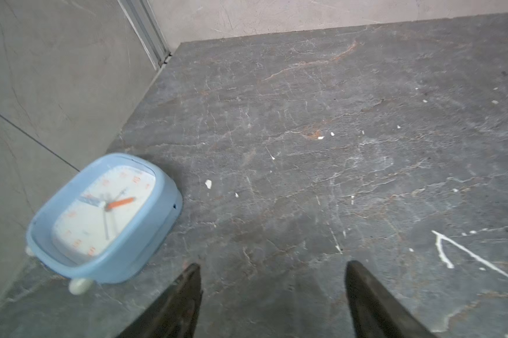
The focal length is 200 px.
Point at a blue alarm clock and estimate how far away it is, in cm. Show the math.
Pixel: (101, 214)
Edges: (66, 184), (148, 260)
Size in the image = √((148 − 66)² + (260 − 184)²) = 112 px
Physical size ≈ 9.9 cm
Distance = focal length × physical size ÷ size in the image = 200 × 9.9 ÷ 112 = 17.7 cm
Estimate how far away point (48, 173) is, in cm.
24.2
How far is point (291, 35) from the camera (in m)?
0.377
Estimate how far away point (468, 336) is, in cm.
11.8
